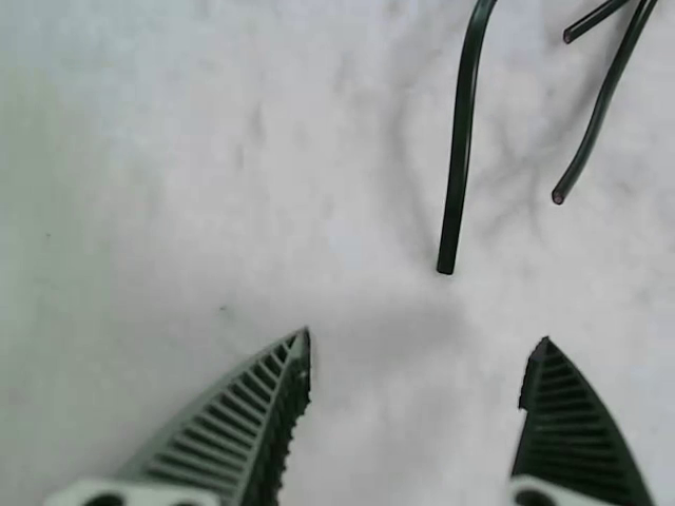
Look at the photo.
> What's the distance to point (196, 290) from the camera position?
A. 8.5 cm
B. 13.8 cm
B. 13.8 cm
> distance from camera to point (76, 319)?
A. 13.7 cm
B. 7.1 cm
A. 13.7 cm
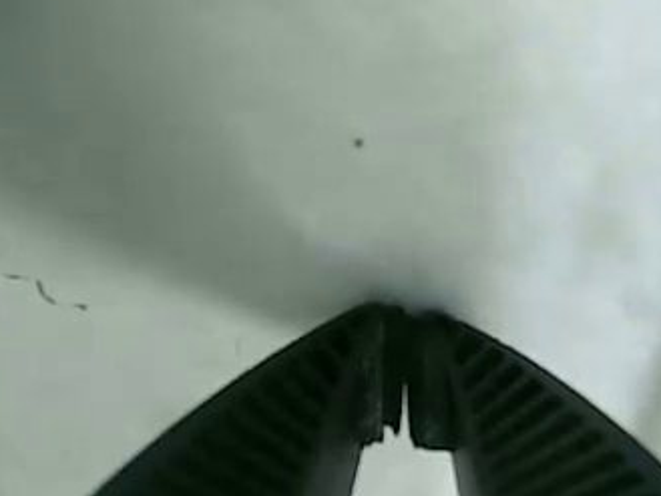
> What's the distance to point (611, 304) from the camera position?
A. 28.8 cm
B. 16.2 cm
B. 16.2 cm
> distance from camera to point (469, 434)?
A. 7.4 cm
B. 10.8 cm
C. 15.7 cm
B. 10.8 cm
